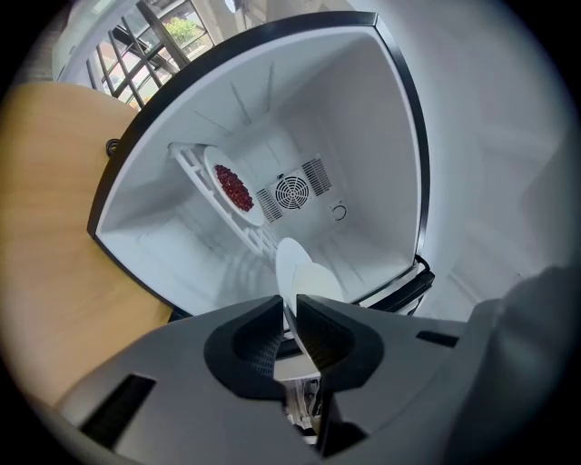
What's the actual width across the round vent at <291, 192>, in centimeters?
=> Around 7.8 centimeters, I'd say.
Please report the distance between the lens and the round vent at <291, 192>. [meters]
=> Roughly 0.320 meters.
